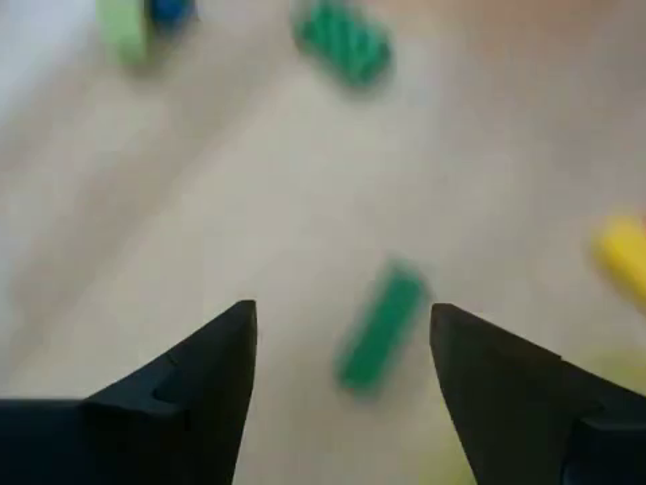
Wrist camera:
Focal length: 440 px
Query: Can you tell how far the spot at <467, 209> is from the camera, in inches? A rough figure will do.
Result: about 11 inches
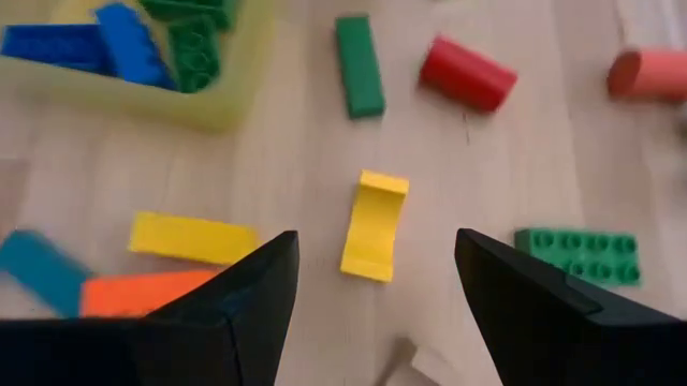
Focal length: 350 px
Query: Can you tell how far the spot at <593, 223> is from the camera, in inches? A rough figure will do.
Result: about 9 inches
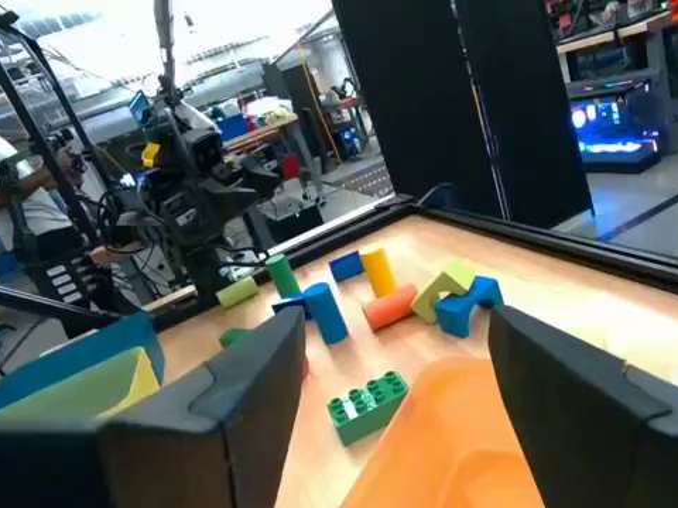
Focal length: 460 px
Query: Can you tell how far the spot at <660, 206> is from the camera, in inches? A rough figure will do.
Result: about 89 inches
